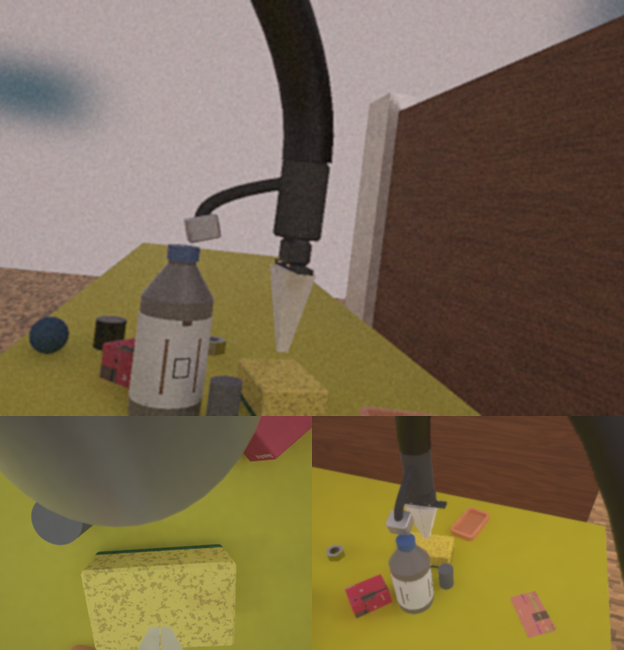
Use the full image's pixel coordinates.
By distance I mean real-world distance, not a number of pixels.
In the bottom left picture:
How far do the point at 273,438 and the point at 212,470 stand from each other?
0.304ft

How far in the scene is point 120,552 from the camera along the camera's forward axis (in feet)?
0.55

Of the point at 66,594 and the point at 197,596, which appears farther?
the point at 66,594

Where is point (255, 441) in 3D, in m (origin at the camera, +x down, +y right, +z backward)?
(-0.050, 0.055, -0.119)

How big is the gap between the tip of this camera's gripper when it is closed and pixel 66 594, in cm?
10.1

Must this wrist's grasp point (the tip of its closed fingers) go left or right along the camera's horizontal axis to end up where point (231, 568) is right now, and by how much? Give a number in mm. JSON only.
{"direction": "right", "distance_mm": 45}

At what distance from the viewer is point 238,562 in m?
0.17

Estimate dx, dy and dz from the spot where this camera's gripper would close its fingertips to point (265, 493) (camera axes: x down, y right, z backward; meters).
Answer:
(-0.085, 0.077, -0.033)

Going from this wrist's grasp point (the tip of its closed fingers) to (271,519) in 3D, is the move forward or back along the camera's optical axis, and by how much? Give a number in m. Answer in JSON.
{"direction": "forward", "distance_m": 0.038}

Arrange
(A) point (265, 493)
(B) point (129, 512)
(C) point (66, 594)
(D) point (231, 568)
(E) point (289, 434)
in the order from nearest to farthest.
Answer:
(B) point (129, 512), (E) point (289, 434), (D) point (231, 568), (A) point (265, 493), (C) point (66, 594)

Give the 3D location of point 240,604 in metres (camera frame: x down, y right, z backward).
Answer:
(0.061, 0.072, -0.182)

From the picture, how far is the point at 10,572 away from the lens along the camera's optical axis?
0.18m

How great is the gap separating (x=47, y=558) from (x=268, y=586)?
18.2 centimetres

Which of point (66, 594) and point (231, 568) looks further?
point (66, 594)

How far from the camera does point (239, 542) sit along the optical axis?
0.17 metres

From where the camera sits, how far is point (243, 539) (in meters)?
0.17

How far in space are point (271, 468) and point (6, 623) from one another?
256 millimetres

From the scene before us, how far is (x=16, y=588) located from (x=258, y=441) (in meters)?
0.21

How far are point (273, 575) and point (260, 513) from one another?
0.177 ft

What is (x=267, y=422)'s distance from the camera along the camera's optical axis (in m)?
0.11

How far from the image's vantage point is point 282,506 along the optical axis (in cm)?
15.8

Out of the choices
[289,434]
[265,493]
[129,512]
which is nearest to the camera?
[129,512]

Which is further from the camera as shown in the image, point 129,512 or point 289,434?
point 289,434

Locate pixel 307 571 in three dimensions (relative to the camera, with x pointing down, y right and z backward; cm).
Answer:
(3.1, 12.1, -17.2)

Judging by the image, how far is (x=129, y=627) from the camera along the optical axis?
5.88 inches

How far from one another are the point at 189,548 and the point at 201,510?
0.03m

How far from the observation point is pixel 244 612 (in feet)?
0.61
